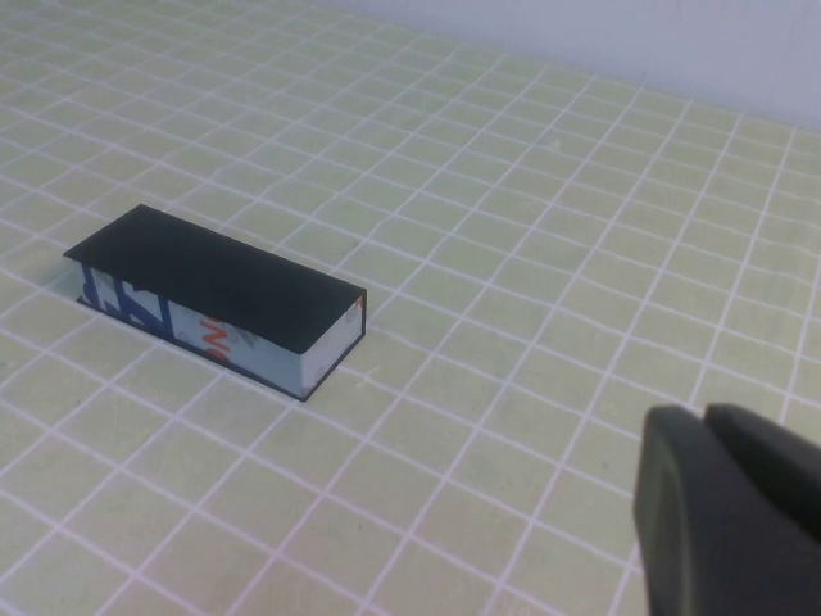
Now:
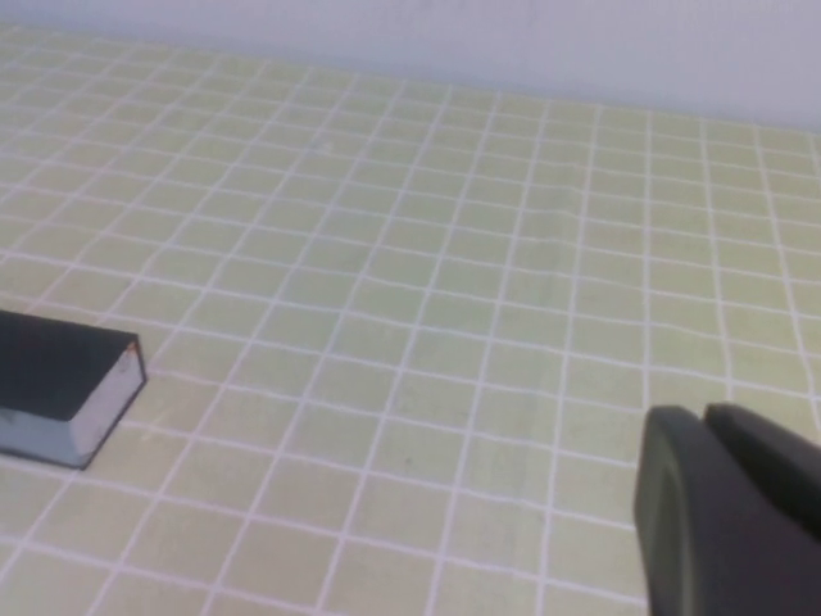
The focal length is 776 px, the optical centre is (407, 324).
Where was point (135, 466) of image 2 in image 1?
[346, 410]
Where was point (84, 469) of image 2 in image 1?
[304, 400]
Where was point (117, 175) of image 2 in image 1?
[355, 143]
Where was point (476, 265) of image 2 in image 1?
[697, 285]
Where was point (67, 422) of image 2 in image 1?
[299, 356]
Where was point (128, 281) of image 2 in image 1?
[356, 242]
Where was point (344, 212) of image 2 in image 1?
[565, 210]
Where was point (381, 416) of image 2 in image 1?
[583, 415]
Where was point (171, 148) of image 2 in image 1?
[406, 125]
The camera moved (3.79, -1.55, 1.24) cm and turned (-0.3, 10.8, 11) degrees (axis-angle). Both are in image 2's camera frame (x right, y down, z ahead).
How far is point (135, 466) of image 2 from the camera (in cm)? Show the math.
Same point in image 1: (346, 410)
Lens distortion: small
With the camera's turn undone = (346, 410) rotated by (0.3, -10.8, -11) degrees = (214, 433)
Shift in x = 214 - 135 = 79 px
Pixels from centre = 214 - 407 = -193 px
Depth = (focal length * move right - pixels from centre * move ahead) / shift = (776 * 3.79 - (-193) * 1.24) / 79 = (2941.04 - (-239.32)) / 79 = 3180.36 / 79 = 40.3 cm
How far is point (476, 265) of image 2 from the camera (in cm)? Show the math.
Same point in image 1: (697, 285)
Lens distortion: small
With the camera's turn undone = (697, 285) rotated by (0.3, -10.8, -11) degrees = (528, 245)
Shift in x = 528 - 476 = 52 px
Pixels from centre = 528 - 407 = 121 px
Depth = (focal length * move right - pixels from centre * move ahead) / shift = (776 * 3.79 - 121 * 1.24) / 52 = (2941.04 - 150.04) / 52 = 2791 / 52 = 53.7 cm
